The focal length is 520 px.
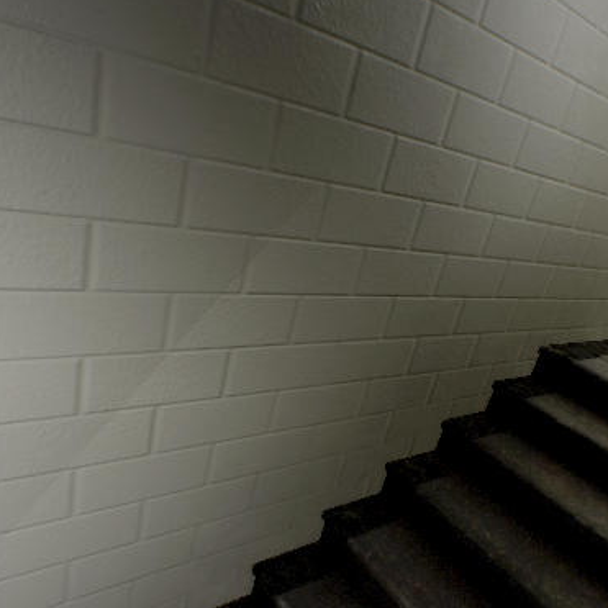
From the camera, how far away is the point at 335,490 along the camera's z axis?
210cm

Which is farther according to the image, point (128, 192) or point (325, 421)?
point (325, 421)

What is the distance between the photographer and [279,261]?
1.51 meters

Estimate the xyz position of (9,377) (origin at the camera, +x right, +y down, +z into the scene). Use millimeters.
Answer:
(-664, 174, 1217)

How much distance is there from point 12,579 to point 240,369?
33.1 inches

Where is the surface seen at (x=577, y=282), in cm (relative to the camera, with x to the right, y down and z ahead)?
(136, -10, 255)

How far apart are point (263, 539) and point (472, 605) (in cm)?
82

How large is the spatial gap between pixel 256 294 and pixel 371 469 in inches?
42.8

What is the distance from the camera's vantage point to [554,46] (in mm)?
1799

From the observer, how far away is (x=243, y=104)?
4.22 feet

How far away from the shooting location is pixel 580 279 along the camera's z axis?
2.56 meters

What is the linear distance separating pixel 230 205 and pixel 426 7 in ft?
2.46

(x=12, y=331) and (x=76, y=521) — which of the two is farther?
(x=76, y=521)

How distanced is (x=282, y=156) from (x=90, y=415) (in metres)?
0.83

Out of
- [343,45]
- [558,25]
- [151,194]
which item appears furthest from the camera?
[558,25]

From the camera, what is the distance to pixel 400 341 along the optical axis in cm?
195

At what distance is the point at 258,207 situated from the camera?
4.62 feet

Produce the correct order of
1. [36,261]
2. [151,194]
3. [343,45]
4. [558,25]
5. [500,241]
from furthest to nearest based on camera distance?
[500,241], [558,25], [343,45], [151,194], [36,261]

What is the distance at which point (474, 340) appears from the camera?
7.32 ft

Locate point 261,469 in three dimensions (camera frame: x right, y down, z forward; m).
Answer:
(-0.15, 0.59, 1.80)

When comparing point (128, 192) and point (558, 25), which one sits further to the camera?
point (558, 25)

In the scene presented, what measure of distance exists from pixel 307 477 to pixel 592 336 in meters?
1.96

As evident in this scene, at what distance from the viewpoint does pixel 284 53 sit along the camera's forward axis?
1296mm
